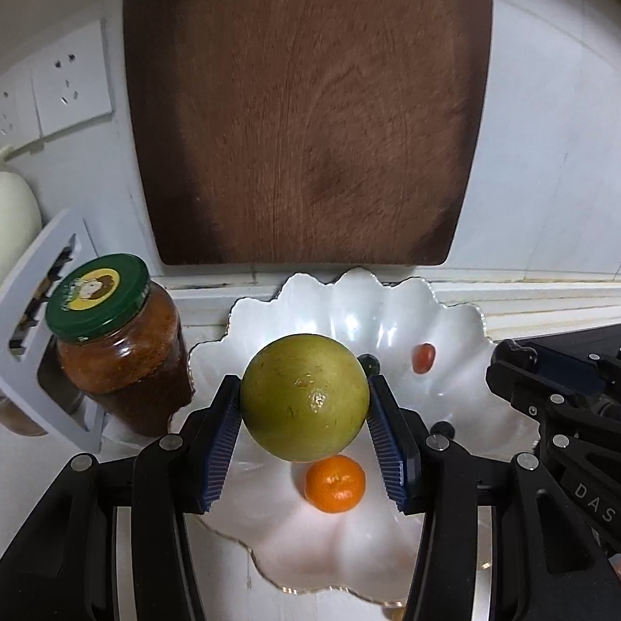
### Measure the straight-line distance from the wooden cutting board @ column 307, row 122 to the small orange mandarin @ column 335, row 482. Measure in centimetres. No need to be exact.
25 cm

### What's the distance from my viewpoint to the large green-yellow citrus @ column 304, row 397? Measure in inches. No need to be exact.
4 in

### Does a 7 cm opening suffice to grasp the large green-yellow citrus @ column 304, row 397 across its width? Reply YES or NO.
YES

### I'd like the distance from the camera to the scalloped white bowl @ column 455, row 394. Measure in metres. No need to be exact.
0.27 m

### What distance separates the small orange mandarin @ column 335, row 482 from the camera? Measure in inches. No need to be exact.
7 in

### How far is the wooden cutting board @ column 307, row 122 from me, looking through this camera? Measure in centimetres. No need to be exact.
20 cm

